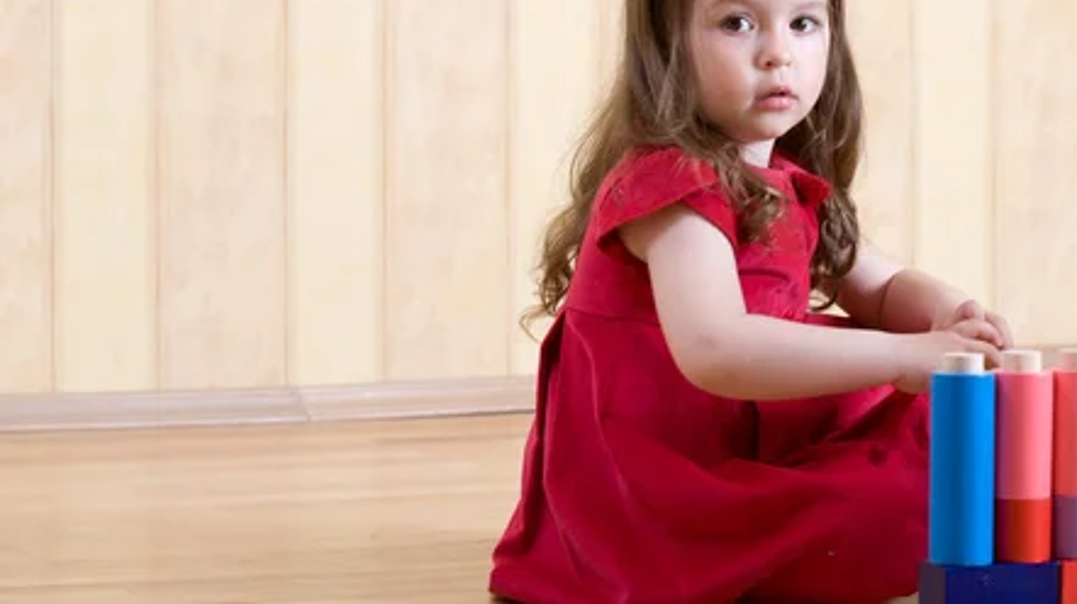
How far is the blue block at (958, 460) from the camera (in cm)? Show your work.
Opposite edges: (963, 353), (961, 567)
Actual size ≈ 13.2 cm
Size in the image = sqrt((963 - 961)^2 + (567 - 353)^2) = 214 px
Focal length ≈ 4360 px
Distance = focal length * actual size / size in the image = 4360 * 13.2 / 214 = 268.9 cm
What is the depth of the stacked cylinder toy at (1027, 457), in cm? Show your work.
Opposite edges: (1026, 349), (1023, 563)
Actual size ≈ 13.3 cm
Size in the image = sqrt((1026 - 1023)^2 + (563 - 349)^2) = 214 px
Distance = focal length * actual size / size in the image = 4360 * 13.3 / 214 = 271.0 cm
